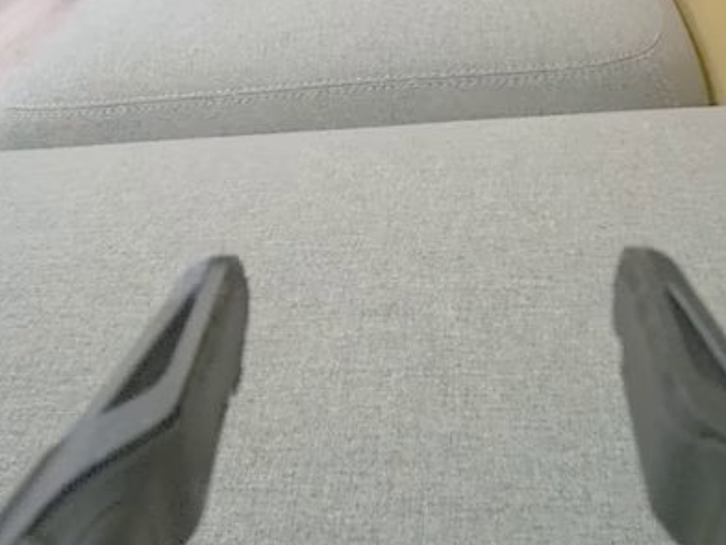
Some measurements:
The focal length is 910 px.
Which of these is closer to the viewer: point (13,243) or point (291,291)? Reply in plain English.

Point (291,291), by the look of it.

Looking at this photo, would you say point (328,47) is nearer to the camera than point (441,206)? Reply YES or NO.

NO

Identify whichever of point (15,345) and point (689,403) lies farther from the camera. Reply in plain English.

Point (15,345) is further.

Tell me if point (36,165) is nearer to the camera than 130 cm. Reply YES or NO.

YES

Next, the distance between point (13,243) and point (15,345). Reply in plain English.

Estimated: 8.7 cm.

